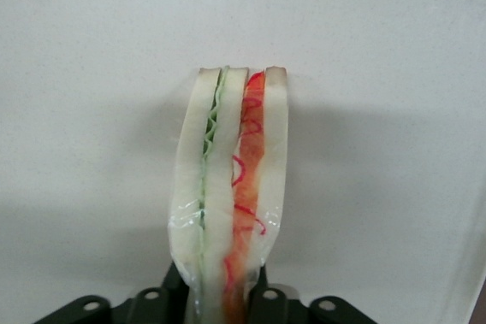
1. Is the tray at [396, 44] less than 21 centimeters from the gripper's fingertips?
Yes
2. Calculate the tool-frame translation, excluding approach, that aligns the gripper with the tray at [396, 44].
Right: 9.6 centimeters and up: 11.3 centimeters
